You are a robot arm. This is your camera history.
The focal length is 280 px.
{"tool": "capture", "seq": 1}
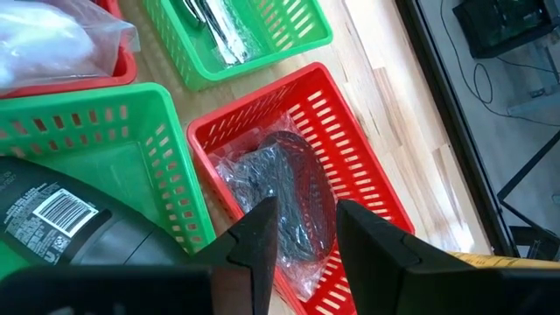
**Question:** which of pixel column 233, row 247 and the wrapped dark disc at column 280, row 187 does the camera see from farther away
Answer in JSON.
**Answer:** {"answer": "wrapped dark disc at column 280, row 187"}

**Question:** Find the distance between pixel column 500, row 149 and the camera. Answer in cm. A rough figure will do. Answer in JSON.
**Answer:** {"answer_cm": 219}

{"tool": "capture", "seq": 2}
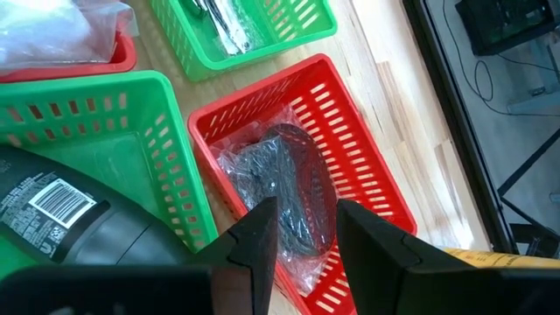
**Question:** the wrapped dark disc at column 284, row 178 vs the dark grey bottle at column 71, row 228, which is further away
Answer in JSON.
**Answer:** {"answer": "wrapped dark disc"}

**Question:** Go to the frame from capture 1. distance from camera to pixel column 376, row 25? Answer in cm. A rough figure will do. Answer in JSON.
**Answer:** {"answer_cm": 34}

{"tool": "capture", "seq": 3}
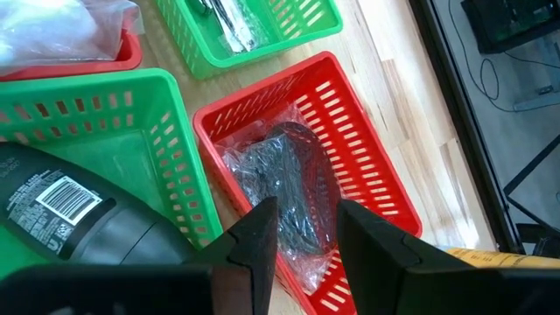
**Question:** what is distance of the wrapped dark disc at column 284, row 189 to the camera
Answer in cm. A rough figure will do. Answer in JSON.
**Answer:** {"answer_cm": 18}

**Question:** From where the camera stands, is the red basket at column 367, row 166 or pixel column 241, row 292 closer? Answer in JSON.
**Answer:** {"answer": "pixel column 241, row 292"}

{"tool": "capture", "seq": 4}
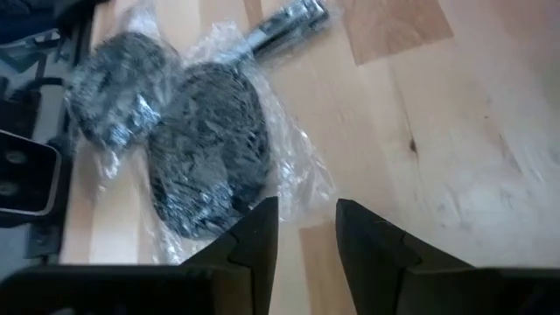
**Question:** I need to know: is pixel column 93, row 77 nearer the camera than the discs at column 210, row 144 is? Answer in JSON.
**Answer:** {"answer": false}

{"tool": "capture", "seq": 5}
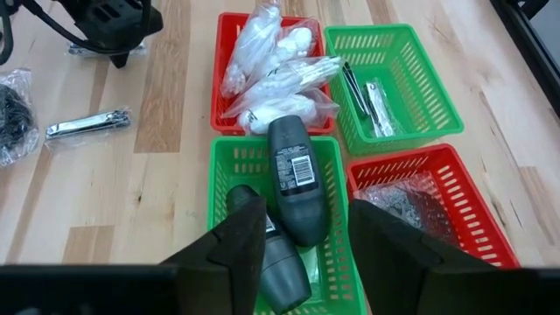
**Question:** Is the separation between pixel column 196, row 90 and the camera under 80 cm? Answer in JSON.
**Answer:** {"answer": true}

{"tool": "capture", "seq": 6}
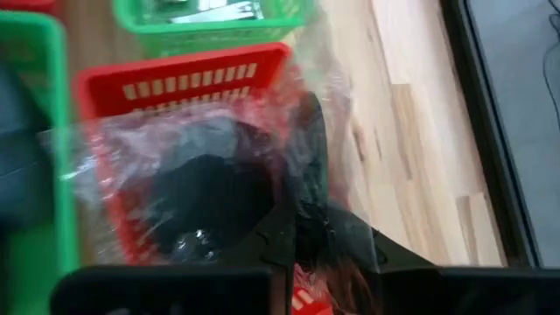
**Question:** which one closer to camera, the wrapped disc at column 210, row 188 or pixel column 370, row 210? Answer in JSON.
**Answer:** {"answer": "wrapped disc at column 210, row 188"}

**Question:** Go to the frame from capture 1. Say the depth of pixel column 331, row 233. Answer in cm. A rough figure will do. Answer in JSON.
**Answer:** {"answer_cm": 21}

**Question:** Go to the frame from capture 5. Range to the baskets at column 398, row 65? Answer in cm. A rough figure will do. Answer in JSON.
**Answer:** {"answer_cm": 36}

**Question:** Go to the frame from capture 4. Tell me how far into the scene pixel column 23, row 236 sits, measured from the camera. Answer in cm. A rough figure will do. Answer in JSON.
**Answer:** {"answer_cm": 16}

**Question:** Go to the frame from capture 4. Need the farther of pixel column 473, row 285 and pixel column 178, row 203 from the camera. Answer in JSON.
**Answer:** {"answer": "pixel column 178, row 203"}

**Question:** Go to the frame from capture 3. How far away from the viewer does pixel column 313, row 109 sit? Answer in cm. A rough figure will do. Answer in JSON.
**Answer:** {"answer_cm": 22}

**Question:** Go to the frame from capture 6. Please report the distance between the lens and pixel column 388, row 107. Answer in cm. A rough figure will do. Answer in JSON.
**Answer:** {"answer_cm": 26}

